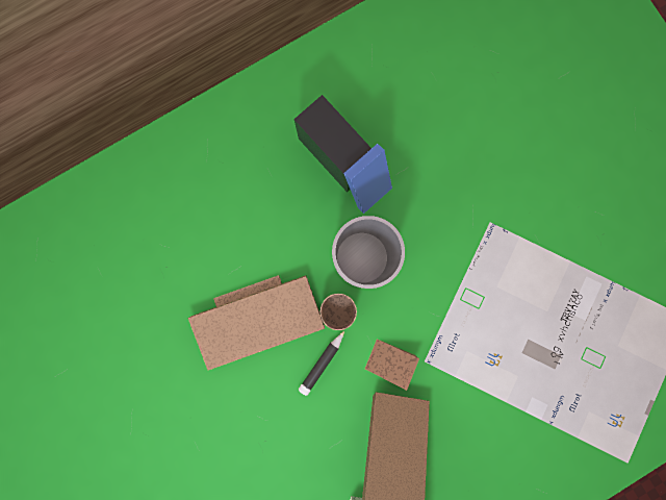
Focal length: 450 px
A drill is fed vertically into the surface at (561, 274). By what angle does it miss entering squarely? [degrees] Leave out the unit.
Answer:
0
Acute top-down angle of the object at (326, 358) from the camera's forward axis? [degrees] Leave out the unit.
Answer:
35
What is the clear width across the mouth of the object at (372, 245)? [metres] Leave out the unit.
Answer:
0.073
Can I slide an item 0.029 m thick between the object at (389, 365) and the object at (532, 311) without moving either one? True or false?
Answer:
False.
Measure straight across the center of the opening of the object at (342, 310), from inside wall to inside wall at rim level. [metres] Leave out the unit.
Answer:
0.043
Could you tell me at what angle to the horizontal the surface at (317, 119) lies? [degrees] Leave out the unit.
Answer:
0
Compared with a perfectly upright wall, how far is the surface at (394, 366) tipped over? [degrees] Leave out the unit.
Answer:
61
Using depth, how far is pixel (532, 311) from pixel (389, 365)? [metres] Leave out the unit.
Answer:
0.207
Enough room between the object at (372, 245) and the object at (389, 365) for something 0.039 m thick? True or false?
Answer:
True.
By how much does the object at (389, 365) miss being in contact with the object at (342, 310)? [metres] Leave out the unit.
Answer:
0.043
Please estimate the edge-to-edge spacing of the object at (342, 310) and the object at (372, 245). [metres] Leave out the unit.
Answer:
0.015
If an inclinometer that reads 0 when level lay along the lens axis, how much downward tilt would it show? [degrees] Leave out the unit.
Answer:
86
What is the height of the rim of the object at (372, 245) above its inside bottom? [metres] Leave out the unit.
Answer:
0.110
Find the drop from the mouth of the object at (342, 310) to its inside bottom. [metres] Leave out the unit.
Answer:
0.040
